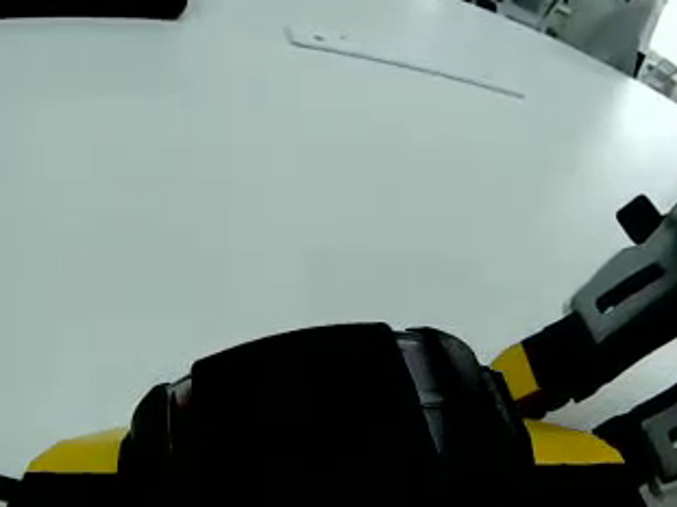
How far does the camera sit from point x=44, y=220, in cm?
17.6 centimetres
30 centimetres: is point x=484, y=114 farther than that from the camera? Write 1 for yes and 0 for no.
1
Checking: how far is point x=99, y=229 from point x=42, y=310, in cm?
4.8 centimetres
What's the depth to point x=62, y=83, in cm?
25.0 centimetres
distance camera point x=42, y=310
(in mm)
149 millimetres
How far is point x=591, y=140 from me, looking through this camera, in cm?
48.5 centimetres
